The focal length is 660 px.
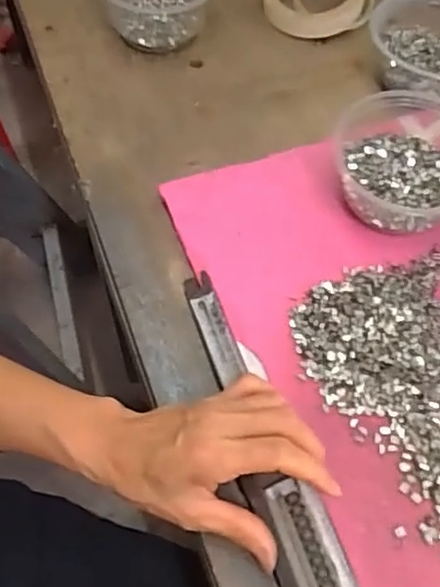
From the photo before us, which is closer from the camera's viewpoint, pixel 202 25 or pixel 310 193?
pixel 310 193

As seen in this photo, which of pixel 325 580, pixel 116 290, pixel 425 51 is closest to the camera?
pixel 325 580

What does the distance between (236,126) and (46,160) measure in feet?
2.982

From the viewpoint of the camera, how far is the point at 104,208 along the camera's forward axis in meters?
0.532

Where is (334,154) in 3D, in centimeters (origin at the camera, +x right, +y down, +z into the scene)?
(9.4, -11.4, 53.0)

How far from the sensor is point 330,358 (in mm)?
459

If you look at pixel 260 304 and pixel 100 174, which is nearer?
pixel 260 304

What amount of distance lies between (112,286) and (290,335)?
14.2 centimetres

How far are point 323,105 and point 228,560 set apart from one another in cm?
38.6

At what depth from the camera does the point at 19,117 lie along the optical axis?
4.899 feet

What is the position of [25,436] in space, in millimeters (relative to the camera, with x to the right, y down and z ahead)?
(-124, 91, 427)

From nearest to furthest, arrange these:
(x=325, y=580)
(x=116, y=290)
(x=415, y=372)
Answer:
(x=325, y=580) < (x=415, y=372) < (x=116, y=290)

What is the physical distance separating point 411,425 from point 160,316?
0.191 meters

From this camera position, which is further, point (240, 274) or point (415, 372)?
point (240, 274)

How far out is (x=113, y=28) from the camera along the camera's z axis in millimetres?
613

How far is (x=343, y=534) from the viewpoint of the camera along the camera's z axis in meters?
0.415

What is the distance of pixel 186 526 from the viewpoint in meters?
0.401

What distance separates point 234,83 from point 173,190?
0.482 feet

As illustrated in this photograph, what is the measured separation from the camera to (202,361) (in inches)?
18.52

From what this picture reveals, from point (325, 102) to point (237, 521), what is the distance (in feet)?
1.224

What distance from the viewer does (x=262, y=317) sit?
481 millimetres

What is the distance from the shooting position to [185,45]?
60.7cm

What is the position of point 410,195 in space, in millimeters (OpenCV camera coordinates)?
(147, -76, 500)
